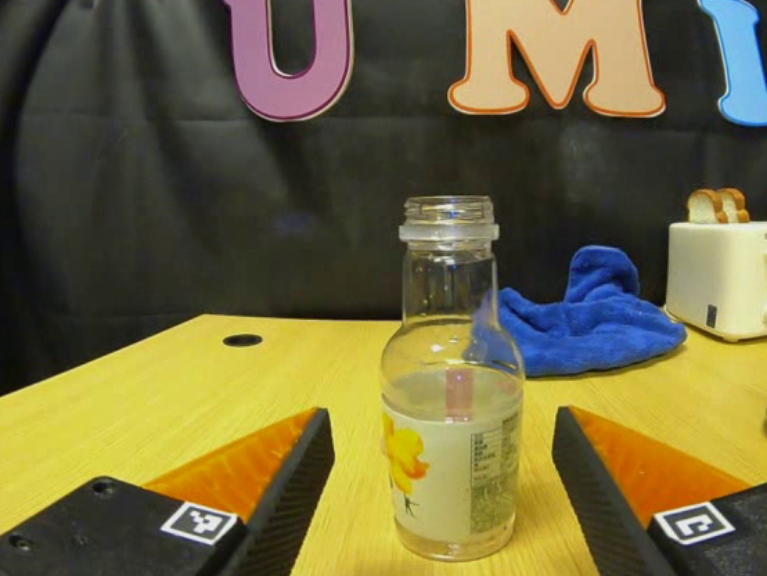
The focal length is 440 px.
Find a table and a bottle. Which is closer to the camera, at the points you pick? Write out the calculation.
Table: at (115, 410), depth ≈ 27.5 cm
Bottle: at (452, 410), depth ≈ 14.4 cm
Depths: 14.4 < 27.5
Closer: bottle
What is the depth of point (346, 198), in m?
0.61
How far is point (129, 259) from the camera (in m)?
0.60
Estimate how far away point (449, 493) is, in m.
0.14
